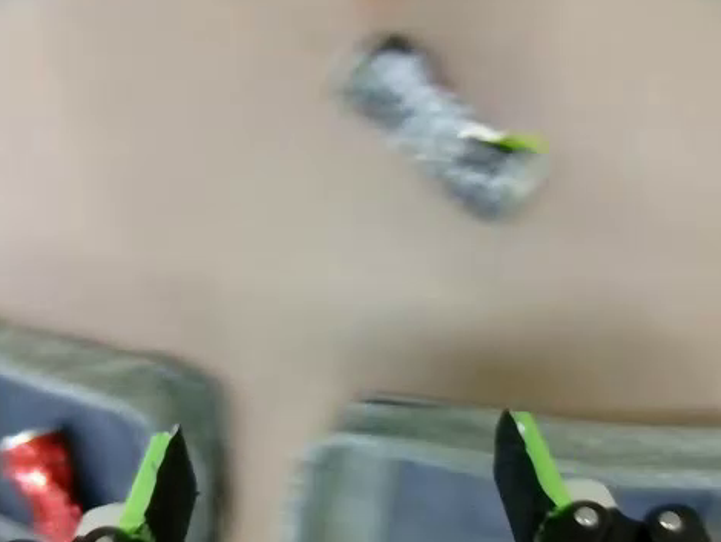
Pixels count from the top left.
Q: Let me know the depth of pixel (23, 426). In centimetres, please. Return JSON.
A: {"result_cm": 40.2}
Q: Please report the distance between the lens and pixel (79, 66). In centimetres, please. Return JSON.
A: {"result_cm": 39.1}
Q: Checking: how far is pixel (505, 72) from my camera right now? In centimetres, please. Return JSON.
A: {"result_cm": 30.8}
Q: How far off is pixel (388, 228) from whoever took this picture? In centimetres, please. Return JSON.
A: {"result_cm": 32.8}
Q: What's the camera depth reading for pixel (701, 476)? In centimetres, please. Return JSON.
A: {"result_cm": 21.5}
